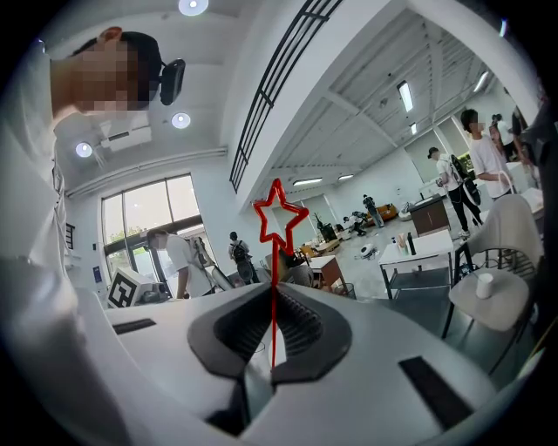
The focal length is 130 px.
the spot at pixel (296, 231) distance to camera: 517 cm
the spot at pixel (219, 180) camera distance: 429 cm
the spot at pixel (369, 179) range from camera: 490 cm
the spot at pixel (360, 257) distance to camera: 307 cm
